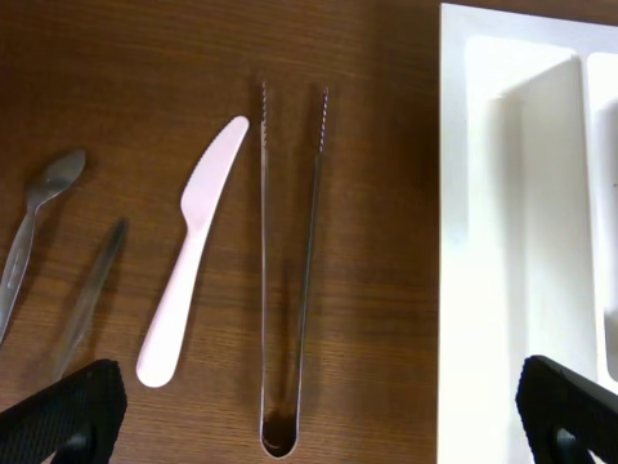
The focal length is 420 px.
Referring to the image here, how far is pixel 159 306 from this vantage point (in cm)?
25.0

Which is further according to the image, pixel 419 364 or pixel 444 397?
pixel 419 364

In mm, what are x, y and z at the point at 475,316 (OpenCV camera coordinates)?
(108, 55, 266)

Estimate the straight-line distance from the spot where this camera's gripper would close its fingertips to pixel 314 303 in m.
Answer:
0.17

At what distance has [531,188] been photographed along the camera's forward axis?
27.4 cm

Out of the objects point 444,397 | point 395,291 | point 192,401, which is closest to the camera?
point 444,397

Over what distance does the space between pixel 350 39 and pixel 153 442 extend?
28.8cm

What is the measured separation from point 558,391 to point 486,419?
20.6 centimetres

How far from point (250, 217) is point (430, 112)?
0.474ft

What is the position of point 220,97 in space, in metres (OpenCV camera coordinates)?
(-0.058, -0.089, 0.280)

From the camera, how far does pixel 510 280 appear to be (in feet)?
0.89

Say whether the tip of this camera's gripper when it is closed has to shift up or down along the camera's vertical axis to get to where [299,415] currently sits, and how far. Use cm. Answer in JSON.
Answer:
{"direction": "down", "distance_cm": 7.5}

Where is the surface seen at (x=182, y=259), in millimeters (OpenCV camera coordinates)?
(-76, 17, 255)

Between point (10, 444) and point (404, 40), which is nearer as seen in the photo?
point (10, 444)

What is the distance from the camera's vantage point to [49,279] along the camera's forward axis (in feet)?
0.82

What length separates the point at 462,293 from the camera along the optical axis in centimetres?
21.7

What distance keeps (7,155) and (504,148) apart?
0.32 metres

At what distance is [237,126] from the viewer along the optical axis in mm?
275

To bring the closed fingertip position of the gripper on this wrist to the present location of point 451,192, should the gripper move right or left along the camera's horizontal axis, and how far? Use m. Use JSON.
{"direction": "right", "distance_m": 0.076}

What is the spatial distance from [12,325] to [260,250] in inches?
5.83

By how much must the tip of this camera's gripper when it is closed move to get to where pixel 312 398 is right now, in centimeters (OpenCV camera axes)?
(0.0, 6.6, 15.4)

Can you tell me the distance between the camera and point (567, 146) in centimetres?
25.0

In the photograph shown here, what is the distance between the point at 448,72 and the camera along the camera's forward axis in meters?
0.24

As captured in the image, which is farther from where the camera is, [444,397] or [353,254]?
[353,254]

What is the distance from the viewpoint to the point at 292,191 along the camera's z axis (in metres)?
0.27

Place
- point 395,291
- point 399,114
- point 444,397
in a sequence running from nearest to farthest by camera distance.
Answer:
point 444,397 → point 395,291 → point 399,114

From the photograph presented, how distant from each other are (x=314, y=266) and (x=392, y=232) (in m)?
0.06
